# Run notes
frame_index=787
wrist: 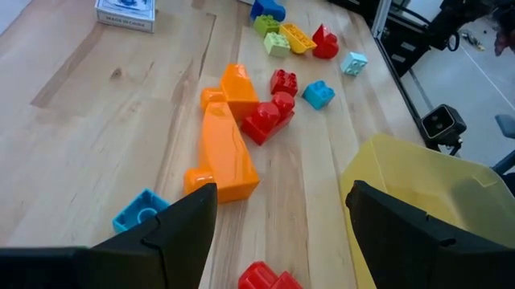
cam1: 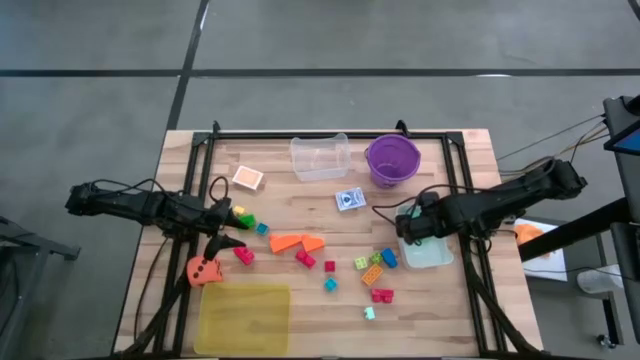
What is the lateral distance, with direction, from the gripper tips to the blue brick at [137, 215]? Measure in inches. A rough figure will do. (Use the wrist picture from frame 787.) 4 inches left
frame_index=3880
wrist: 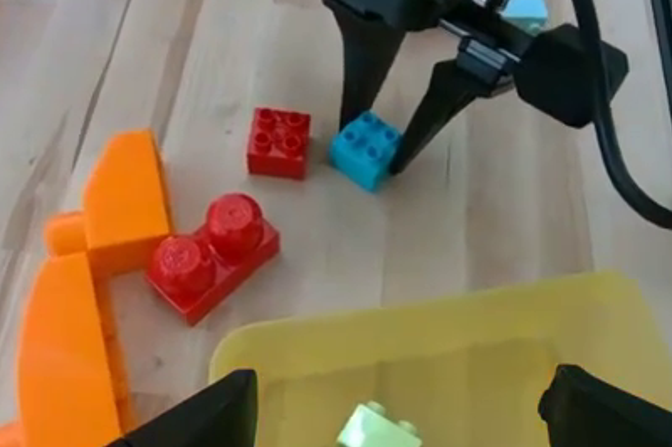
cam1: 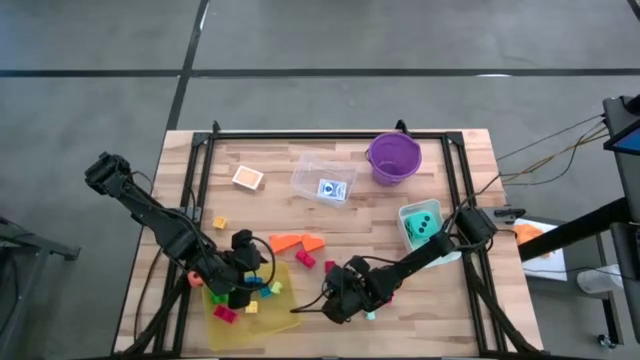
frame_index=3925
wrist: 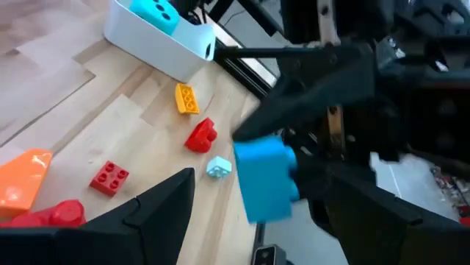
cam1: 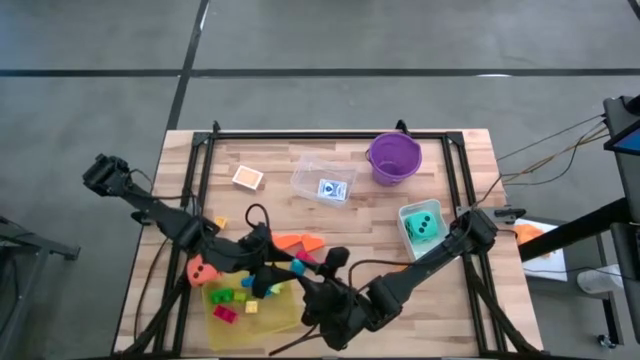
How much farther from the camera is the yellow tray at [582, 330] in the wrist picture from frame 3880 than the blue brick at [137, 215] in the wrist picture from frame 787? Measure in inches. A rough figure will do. 4 inches
